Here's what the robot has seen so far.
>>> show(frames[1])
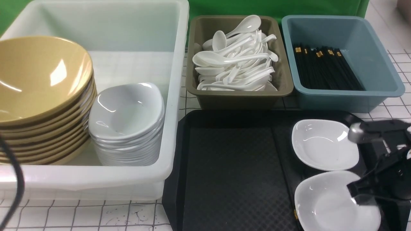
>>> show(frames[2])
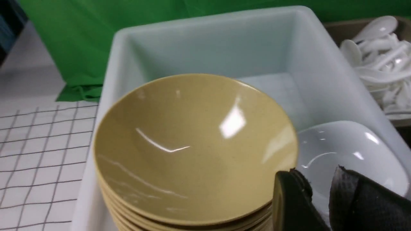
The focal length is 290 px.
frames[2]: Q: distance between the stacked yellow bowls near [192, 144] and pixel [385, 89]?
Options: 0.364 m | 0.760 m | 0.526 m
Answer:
0.364 m
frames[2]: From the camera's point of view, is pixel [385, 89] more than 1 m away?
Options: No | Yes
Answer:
No
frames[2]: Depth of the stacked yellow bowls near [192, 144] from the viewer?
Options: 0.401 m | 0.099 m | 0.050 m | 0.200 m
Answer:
0.401 m
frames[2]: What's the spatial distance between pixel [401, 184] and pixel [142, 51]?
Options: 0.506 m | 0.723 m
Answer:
0.506 m
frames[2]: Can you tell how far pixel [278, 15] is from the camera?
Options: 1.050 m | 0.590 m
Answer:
0.590 m
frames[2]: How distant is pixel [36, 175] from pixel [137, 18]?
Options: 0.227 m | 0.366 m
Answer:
0.366 m
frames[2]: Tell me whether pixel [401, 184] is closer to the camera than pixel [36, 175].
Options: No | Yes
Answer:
Yes
